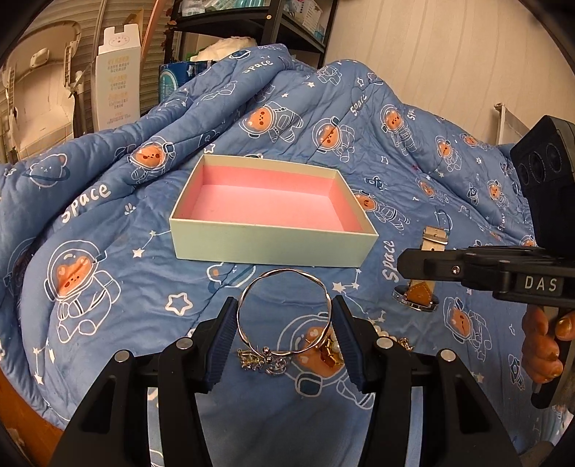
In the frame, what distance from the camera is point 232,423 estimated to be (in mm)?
100

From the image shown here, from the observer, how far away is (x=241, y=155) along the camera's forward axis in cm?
37.3

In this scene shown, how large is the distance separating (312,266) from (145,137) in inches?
12.21

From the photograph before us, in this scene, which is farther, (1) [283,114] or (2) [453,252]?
(1) [283,114]

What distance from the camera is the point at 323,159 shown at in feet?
1.378

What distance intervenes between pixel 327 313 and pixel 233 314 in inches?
4.18

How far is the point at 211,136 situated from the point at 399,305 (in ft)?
1.217

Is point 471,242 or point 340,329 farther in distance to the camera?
point 471,242

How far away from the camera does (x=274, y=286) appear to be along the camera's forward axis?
0.199 metres

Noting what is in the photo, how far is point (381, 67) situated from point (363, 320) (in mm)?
1489

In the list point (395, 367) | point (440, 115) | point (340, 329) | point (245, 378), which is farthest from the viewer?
point (440, 115)

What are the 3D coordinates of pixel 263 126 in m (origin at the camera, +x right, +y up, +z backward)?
(-0.041, 0.188, -0.358)

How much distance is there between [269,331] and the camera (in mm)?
164

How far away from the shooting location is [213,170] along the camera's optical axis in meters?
0.297

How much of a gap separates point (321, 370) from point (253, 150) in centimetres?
35.4

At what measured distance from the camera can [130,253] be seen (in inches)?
7.07

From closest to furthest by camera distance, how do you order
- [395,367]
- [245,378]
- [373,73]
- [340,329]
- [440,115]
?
[395,367], [340,329], [245,378], [373,73], [440,115]

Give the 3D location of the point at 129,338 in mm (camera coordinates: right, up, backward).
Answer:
(-118, -77, -123)

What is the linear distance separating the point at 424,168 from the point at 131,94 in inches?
30.56

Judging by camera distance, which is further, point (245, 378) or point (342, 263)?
point (342, 263)

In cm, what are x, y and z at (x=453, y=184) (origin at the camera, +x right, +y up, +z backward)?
(46.6, 14.3, -49.1)

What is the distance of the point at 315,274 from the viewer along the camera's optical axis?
0.221m

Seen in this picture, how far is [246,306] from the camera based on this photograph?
0.178 metres
